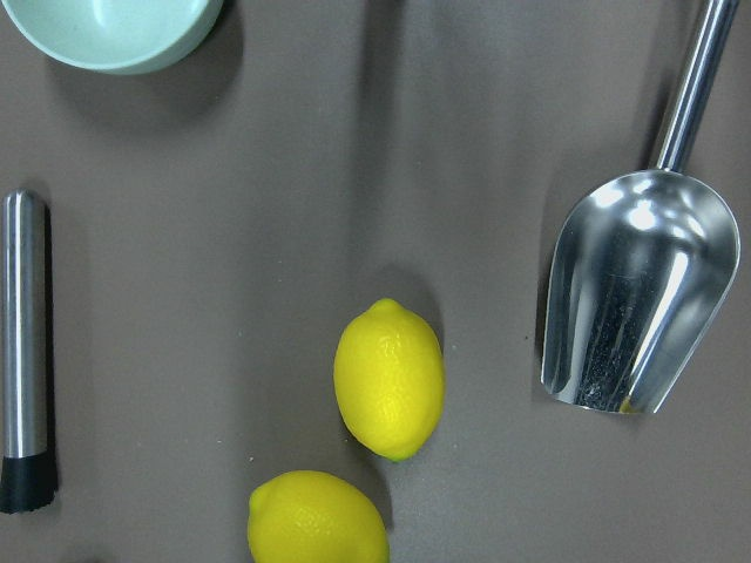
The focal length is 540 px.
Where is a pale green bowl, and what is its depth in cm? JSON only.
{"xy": [102, 35], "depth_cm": 35.0}
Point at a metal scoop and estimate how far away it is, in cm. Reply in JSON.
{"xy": [648, 249], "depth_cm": 30.6}
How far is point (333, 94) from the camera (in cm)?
35.0
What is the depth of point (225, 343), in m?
0.360
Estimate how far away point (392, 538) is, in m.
0.355
